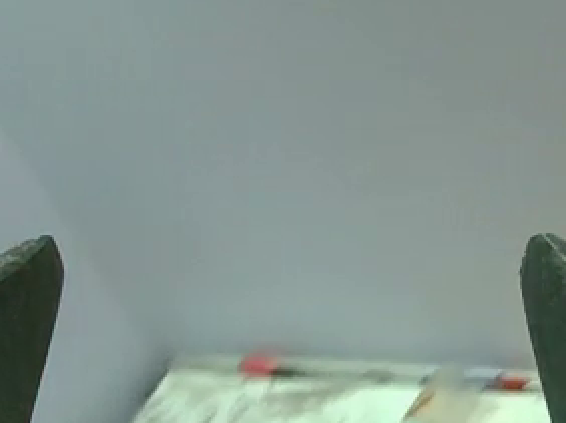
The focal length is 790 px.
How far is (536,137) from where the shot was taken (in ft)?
2.164

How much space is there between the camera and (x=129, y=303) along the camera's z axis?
1.133 metres

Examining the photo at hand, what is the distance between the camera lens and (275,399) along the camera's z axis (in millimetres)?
987

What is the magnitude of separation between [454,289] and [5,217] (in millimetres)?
553

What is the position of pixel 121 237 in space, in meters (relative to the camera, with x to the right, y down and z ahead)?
(-0.208, 0.032, 1.038)

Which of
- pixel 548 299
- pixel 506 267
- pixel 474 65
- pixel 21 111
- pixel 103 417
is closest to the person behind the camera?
pixel 548 299

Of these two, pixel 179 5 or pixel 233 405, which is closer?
pixel 179 5

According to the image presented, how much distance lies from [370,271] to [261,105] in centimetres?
22.5

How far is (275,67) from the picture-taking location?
2.419ft

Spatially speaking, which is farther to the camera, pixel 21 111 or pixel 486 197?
pixel 21 111

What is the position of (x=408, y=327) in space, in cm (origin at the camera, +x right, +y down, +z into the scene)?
(14.3, 13.1, 89.8)

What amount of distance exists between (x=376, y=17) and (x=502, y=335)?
381 millimetres

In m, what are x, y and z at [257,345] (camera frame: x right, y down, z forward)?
(-0.032, 0.176, 1.058)

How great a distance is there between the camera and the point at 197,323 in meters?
1.089

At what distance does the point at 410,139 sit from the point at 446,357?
30.1cm

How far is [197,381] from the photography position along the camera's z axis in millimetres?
1079

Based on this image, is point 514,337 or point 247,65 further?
point 514,337

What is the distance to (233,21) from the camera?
2.372 ft

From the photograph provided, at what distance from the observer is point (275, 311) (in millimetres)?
990

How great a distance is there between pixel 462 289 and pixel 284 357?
311mm

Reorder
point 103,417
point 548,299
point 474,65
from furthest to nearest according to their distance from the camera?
point 103,417, point 474,65, point 548,299

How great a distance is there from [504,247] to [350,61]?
9.34 inches

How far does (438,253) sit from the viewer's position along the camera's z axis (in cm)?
80.2
